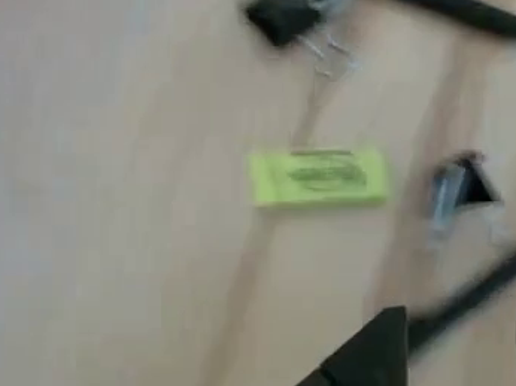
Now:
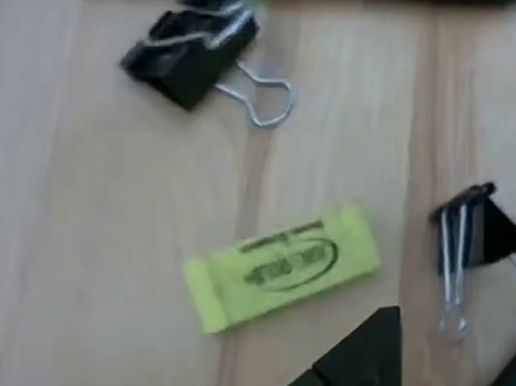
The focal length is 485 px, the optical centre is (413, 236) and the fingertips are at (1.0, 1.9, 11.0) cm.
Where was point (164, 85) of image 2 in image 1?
[267, 25]
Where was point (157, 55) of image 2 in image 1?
[269, 4]
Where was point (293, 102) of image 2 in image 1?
[352, 66]
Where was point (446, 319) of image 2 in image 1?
[429, 243]
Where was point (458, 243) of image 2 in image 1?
[449, 190]
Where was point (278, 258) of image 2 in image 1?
[316, 167]
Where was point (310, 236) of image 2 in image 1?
[344, 159]
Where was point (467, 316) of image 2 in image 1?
[444, 244]
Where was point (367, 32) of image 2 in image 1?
[417, 31]
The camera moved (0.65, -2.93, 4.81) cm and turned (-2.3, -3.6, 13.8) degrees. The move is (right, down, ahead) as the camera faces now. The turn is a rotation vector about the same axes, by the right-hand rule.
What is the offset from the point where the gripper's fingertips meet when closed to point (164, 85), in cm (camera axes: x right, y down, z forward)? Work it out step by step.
In image 1: (267, 25)
Lens distortion: small
With the camera's turn undone = (267, 25) rotated by (2.3, 3.6, -13.8) degrees = (249, 44)
Disparity in x = 249 − 164 = 85 px
Pixels from centre = 249 − 413 = -164 px
Depth = (focal length × move right − pixels from centre × move ahead) ÷ disparity = (485 × 0.65 − (-164) × 4.81) ÷ 85 = (315.25 − (-788.84)) ÷ 85 = 1104.09 ÷ 85 = 13.0 cm
Right of the camera = (x − centre x) × depth ÷ focal length = (164 − 413) × 13.0 ÷ 485 = -6.7 cm
Down from the camera = (y − centre y) × depth ÷ focal length = (85 − 236) × 13.0 ÷ 485 = -4.0 cm
Offset = (right, down, depth) − fingertips = (-6.7, -4.0, 13.0) − (1.0, 1.9, 11.0) = (-7.7, -5.9, 2.0) cm
Between the fingers? no
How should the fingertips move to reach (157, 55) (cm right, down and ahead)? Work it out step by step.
In image 1: (269, 4)
Lens distortion: small
With the camera's turn undone = (269, 4) rotated by (2.3, 3.6, -13.8) degrees = (246, 22)
Disparity in x = 246 − 157 = 89 px
Pixels from centre = 246 − 413 = -167 px
Depth = (focal length × move right − pixels from centre × move ahead) ÷ disparity = (485 × 0.65 − (-167) × 4.81) ÷ 89 = (315.25 − (-803.27)) ÷ 89 = 1118.52 ÷ 89 = 12.6 cm
Right of the camera = (x − centre x) × depth ÷ focal length = (157 − 413) × 12.6 ÷ 485 = -6.7 cm
Down from the camera = (y − centre y) × depth ÷ focal length = (55 − 236) × 12.6 ÷ 485 = -4.7 cm
Offset = (right, down, depth) − fingertips = (-6.7, -4.7, 12.6) − (1.0, 1.9, 11.0) = (-7.7, -6.6, 1.6) cm
Between the fingers? no
